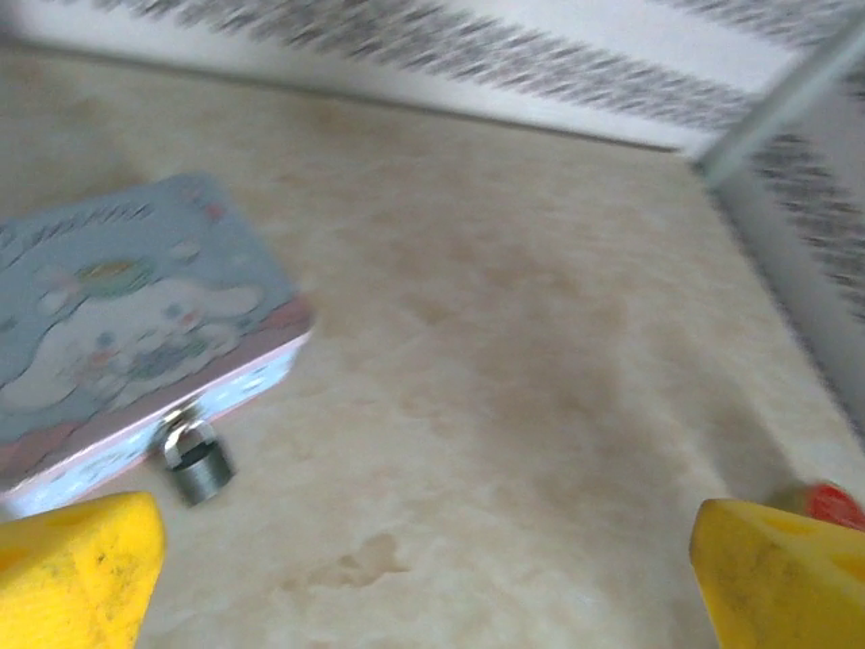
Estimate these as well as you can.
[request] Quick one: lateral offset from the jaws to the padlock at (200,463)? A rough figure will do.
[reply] left by 5 inches
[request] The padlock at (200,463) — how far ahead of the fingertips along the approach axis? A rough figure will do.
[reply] 6 inches
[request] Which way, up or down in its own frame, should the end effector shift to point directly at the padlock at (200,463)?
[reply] down
